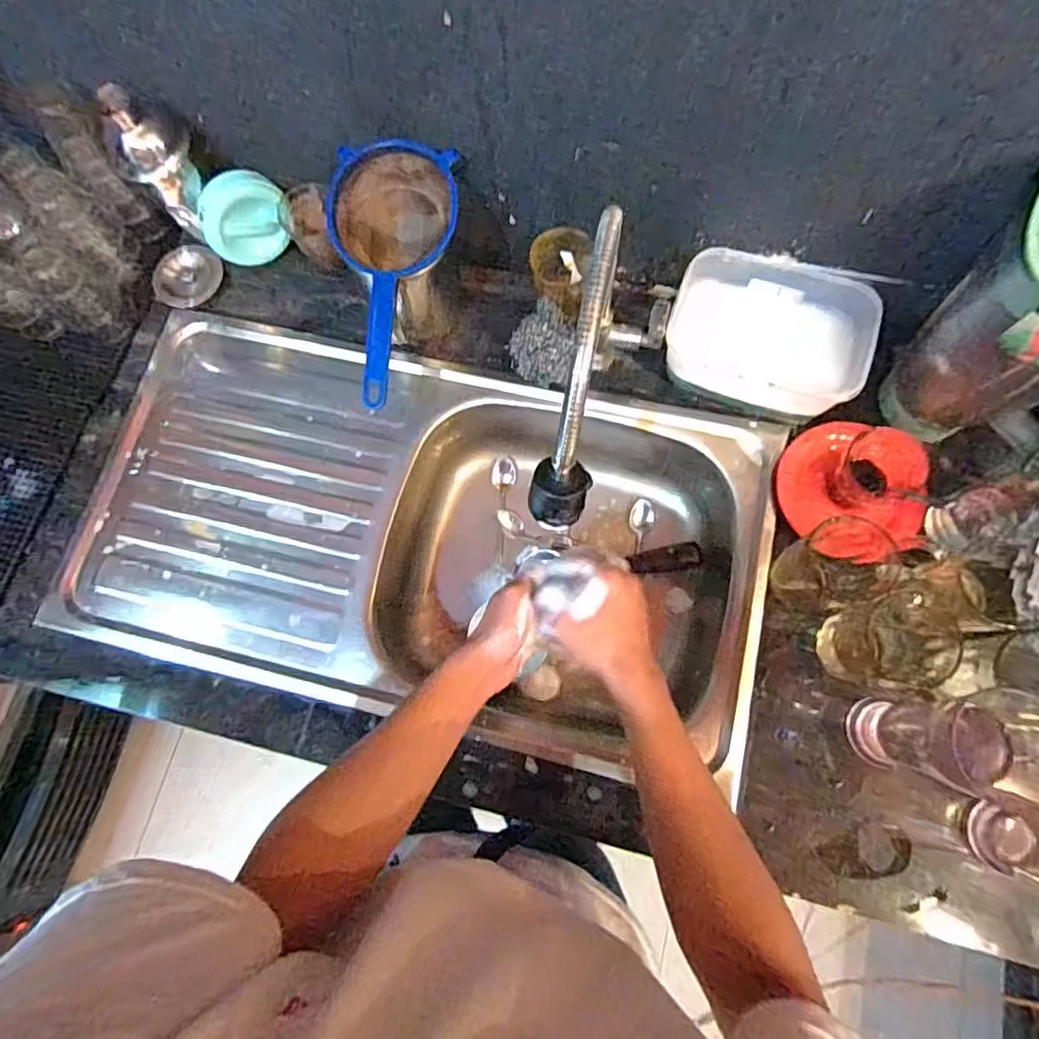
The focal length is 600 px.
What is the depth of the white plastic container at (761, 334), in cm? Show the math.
Edges: (669, 314), (874, 358)
Real size ≈ 22.5 cm
Apparent size = √((874 - 669)² + (358 - 314)²) = 210 px
Distance = focal length × real size / apparent size = 600 × 22.5 / 210 = 64.3 cm
